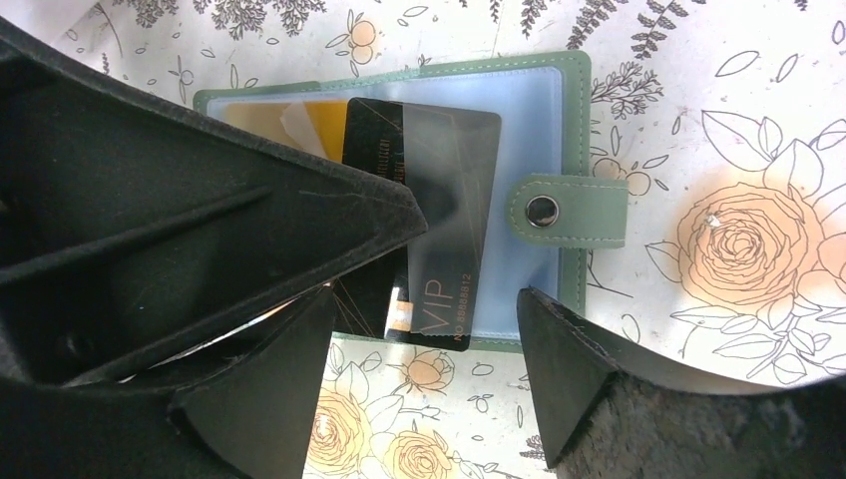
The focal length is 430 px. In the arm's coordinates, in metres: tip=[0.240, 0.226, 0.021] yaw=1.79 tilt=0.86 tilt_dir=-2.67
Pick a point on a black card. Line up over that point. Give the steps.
Black card: at (424, 145)
Where the gripper would land: (430, 293)
Offset right in the image ~ -0.001 m
Offset up in the image ~ 0.052 m
Image right, in the arm's axes = (cos(yaw), sin(yaw)) = (cos(1.79), sin(1.79)) = (-0.217, 0.976)
Image up, in the arm's axes = (-sin(yaw), cos(yaw)) = (-0.976, -0.217)
Move = offset right * image right + offset up * image up = -0.001 * (-0.217, 0.976) + 0.052 * (-0.976, -0.217) = (-0.051, -0.012) m
Goal = tip + move = (0.240, 0.226) + (-0.051, -0.012) = (0.189, 0.214) m
Length of the move = sqrt((-0.051)**2 + (-0.012)**2) = 0.052 m
Lined up already (within 0.02 m)? 0.052 >= 0.02, so no
